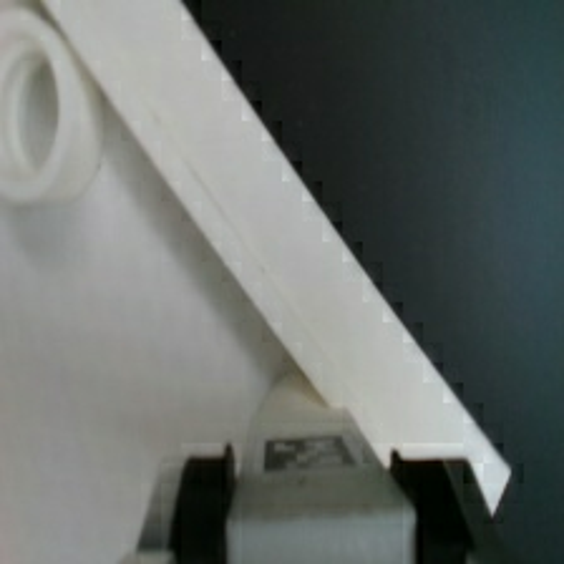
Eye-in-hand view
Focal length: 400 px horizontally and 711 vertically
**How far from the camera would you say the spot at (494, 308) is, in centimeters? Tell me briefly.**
The spot at (494, 308) lies at roughly 15.5cm from the camera.

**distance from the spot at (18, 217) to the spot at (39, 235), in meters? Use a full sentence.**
The spot at (18, 217) and the spot at (39, 235) sit about 0.008m from each other.

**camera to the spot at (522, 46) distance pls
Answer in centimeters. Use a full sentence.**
In camera coordinates, the spot at (522, 46) has a depth of 15.0cm.

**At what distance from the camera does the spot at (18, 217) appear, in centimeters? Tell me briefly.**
The spot at (18, 217) appears at a camera distance of 14.7cm.

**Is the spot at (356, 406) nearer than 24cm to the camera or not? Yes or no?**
yes

